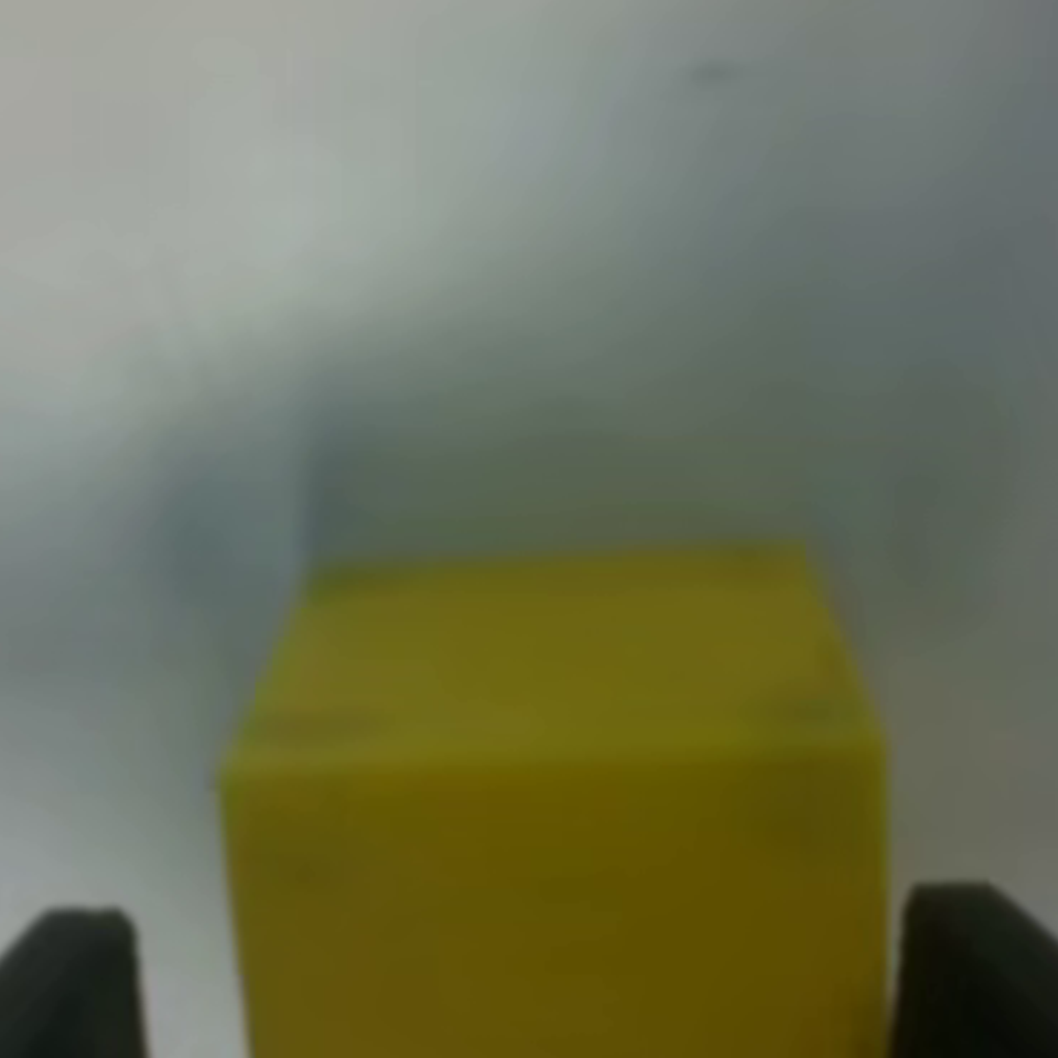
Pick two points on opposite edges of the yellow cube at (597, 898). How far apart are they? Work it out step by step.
True size ≈ 3.9 cm
Endpoints: (230, 898), (887, 898)
Apparent size = 887 - 230 = 657 px
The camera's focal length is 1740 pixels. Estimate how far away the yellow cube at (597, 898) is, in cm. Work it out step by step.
Distance from the camera = focal length · true size / apparent size = 1740 · 3.9 / 657 = 10.3 cm
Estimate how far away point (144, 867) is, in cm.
14.5
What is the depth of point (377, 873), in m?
0.103
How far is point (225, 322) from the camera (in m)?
0.133
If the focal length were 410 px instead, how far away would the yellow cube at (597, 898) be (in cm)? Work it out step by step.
Distance from the camera = focal length · true size / apparent size = 410 · 3.9 / 657 = 2.4 cm
